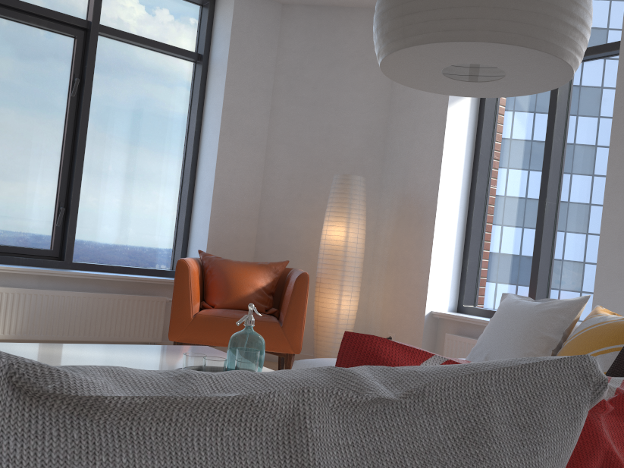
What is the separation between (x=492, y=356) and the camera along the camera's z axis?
296 centimetres

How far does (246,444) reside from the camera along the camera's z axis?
34cm

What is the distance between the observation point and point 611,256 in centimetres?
387

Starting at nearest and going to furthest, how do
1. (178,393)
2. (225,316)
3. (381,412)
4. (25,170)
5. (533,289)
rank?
(178,393) → (381,412) → (225,316) → (533,289) → (25,170)

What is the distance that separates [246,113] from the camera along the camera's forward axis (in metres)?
5.56

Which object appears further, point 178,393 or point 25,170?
point 25,170

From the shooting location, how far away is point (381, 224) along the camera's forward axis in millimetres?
5458

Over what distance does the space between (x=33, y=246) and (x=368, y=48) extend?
309cm

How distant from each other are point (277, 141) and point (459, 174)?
61.1 inches

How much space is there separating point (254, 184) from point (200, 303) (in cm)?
131

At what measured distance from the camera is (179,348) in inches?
111

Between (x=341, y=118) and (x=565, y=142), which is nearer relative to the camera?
(x=565, y=142)

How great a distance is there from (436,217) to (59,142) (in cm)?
291

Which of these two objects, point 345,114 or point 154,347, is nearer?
point 154,347

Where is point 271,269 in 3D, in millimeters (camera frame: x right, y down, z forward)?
(-295, 257, 4836)

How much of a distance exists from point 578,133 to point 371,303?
199cm

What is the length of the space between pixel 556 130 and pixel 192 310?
2.77 metres

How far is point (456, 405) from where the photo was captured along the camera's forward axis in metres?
0.42

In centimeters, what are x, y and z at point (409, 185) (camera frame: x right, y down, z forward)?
(76, -38, 525)

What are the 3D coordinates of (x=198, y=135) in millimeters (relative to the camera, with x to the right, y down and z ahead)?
(-960, -831, 5684)

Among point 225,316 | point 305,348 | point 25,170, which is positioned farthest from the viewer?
point 305,348

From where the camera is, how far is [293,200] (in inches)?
222

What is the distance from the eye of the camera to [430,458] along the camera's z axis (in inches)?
15.3
